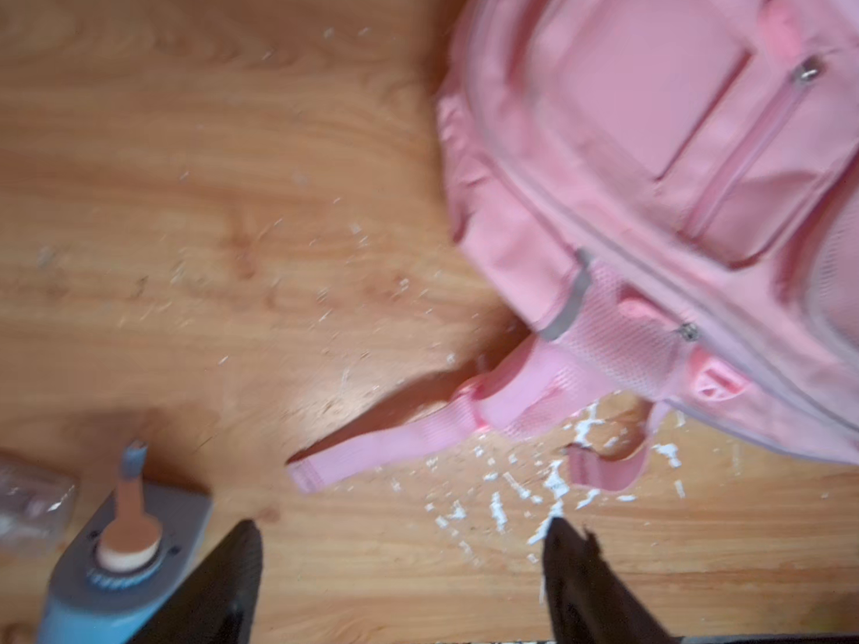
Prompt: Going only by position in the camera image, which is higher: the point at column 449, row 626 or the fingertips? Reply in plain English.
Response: In the camera image, the fingertips appear higher than the point at column 449, row 626.

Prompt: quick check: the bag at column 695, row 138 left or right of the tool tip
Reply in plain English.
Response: Aligning the TCP with the bag requires a shift to the right.

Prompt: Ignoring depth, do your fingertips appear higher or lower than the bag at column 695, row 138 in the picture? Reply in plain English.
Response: In the picture, the fingertips appear lower than the bag at column 695, row 138.

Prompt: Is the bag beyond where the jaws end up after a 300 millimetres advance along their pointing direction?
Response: no

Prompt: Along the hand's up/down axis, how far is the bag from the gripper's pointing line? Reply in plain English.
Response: In the tool frame, the bag's up/down displacement from the approach line is 74 millimetres up.

